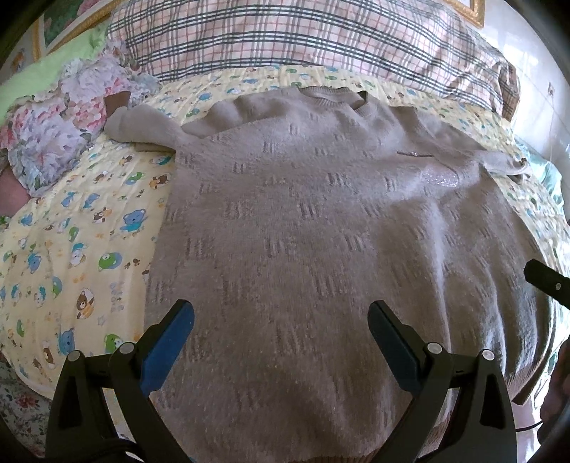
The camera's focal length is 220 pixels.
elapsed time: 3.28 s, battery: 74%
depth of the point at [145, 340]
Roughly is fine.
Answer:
7 cm.
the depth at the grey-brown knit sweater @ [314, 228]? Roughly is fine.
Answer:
19 cm.
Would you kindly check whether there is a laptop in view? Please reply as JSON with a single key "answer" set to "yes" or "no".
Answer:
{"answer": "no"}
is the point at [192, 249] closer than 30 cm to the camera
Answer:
Yes.
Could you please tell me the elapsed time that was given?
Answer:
3.28 s
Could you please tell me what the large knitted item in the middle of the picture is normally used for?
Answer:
Wearing to keep warm
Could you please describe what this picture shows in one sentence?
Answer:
A grey-brown knit garment is spread out over a pale yellow sheet with colourful cartoon animals, with a plaid cloth behind it and dark gripper fingers at the bottom edge.
